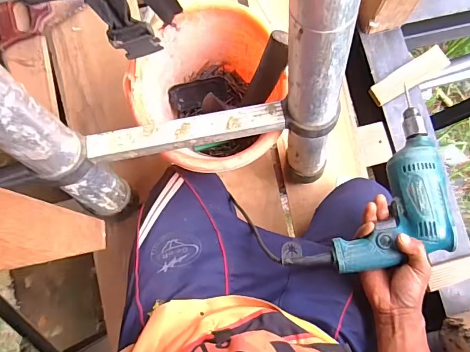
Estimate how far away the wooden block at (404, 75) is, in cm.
87.5
